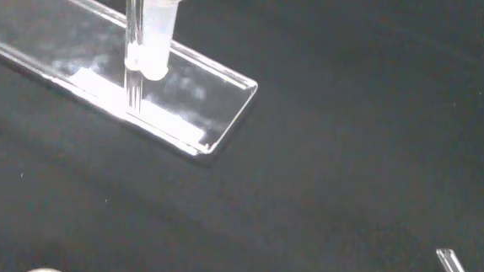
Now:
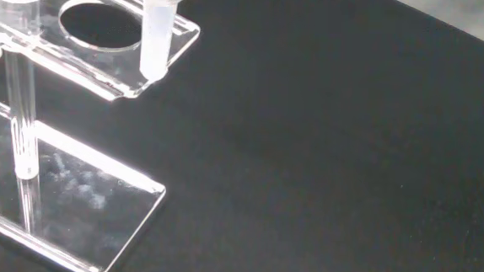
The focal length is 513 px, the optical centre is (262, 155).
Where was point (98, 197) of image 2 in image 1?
[199, 88]
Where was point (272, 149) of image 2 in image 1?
[354, 55]
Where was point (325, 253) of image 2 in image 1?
[412, 146]
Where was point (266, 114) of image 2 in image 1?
[346, 24]
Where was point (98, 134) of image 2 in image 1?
[192, 36]
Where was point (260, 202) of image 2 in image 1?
[346, 101]
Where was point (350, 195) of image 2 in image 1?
[433, 98]
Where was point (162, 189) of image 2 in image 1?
[254, 84]
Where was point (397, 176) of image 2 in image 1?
[479, 83]
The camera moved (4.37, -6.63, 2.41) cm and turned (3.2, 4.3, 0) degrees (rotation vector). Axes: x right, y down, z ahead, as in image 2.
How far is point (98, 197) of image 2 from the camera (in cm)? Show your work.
Match in image 1: (199, 88)
Lens distortion: small
With the camera's turn undone = (199, 88) rotated by (-3.2, -4.3, 0) degrees = (160, 116)
Parallax in y = 116 - 197 = -81 px
Pixels from centre = 116 - 155 = -39 px
Depth = (focal length * move down - pixels from centre * move ahead) / parallax = (513 * (-6.63) - (-39) * 2.41) / (-81) = (-3401.19 - (-93.99)) / (-81) = -3307.2 / (-81) = 40.8 cm
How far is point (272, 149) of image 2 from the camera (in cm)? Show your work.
Match in image 1: (354, 55)
Lens distortion: small
With the camera's turn undone = (354, 55) rotated by (-3.2, -4.3, 0) degrees = (314, 85)
Parallax in y = 85 - 149 = -64 px
Pixels from centre = 85 - 155 = -70 px
Depth = (focal length * move down - pixels from centre * move ahead) / parallax = (513 * (-6.63) - (-70) * 2.41) / (-64) = (-3401.19 - (-168.7)) / (-64) = -3232.49 / (-64) = 50.5 cm
